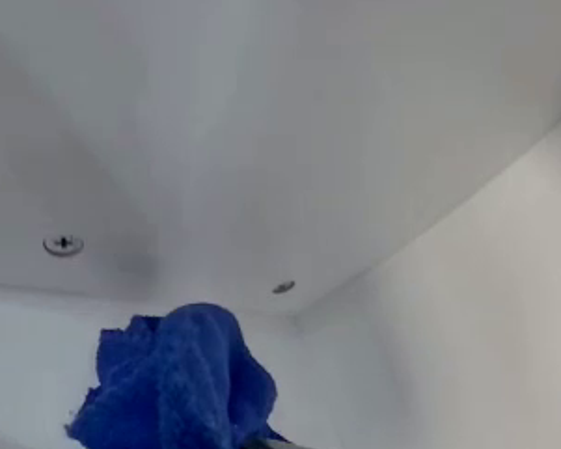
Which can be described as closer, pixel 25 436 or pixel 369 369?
pixel 25 436

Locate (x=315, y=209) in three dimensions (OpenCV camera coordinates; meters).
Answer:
(0.016, -0.007, 0.133)

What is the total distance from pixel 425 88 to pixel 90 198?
0.401ft

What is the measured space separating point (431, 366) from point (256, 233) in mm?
140

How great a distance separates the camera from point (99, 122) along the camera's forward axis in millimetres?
66

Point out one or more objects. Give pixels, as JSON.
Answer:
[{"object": "cloth", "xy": [179, 433]}]

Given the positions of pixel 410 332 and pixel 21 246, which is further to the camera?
pixel 410 332

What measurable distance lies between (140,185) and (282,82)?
0.053 metres

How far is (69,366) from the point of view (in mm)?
89

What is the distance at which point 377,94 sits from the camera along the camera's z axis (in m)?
0.099

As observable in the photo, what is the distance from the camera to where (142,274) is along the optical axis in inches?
4.61

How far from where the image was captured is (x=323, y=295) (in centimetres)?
21.5

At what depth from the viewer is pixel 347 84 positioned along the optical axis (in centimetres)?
9.2

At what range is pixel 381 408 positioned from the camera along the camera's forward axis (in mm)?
170

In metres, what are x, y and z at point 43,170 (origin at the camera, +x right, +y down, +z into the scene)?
(-0.065, -0.020, 0.065)

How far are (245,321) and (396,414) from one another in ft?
0.406

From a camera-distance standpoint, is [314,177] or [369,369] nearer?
[314,177]

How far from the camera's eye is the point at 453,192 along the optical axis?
6.60 inches
